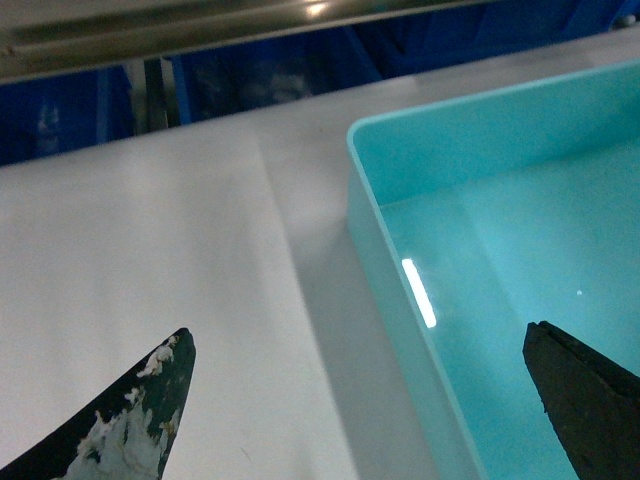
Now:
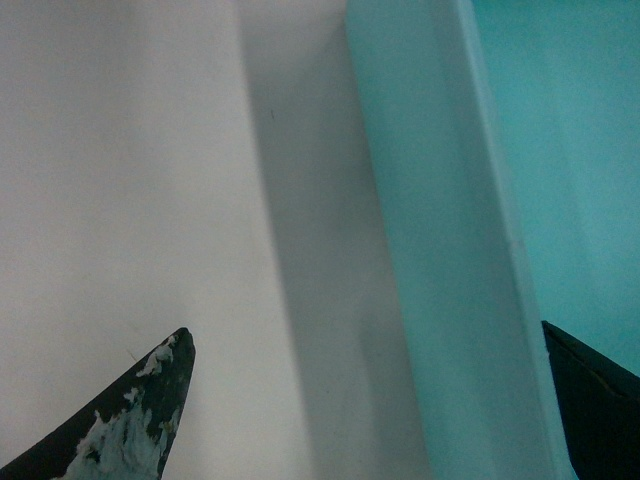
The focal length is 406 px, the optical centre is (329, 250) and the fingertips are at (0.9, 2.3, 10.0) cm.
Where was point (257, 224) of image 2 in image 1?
[314, 356]
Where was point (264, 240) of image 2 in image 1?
[320, 366]
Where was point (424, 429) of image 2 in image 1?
out of view
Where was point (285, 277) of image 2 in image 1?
[337, 387]
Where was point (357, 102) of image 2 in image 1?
[362, 274]
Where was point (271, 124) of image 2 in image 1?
[313, 291]
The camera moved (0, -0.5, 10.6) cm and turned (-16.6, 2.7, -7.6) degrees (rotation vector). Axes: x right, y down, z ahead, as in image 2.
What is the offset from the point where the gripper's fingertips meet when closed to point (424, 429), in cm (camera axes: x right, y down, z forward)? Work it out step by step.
Match in image 1: out of view, so can't triangulate
Depth ≈ 14.4 cm
Right of the camera = (x - centre x) · depth / focal length = (424 - 329) · 14.4 / 406 = 3.4 cm
Down from the camera = (y - centre y) · depth / focal length = (429 - 250) · 14.4 / 406 = 6.3 cm
Offset = (right, down, depth) - fingertips = (3.4, 6.3, 14.4) - (0.9, 2.3, 10.0) = (2.5, 4.0, 4.4) cm
Between the fingers? no
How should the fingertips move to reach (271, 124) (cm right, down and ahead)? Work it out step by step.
Match in image 1: (313, 291)
Lens distortion: too large to triangulate
Depth ≈ 15.1 cm
Right of the camera = (x - centre x) · depth / focal length = (271 - 329) · 15.1 / 406 = -2.2 cm
Down from the camera = (y - centre y) · depth / focal length = (124 - 250) · 15.1 / 406 = -4.7 cm
Offset = (right, down, depth) - fingertips = (-2.2, -4.7, 15.1) - (0.9, 2.3, 10.0) = (-3.1, -7.0, 5.1) cm
Between the fingers? no
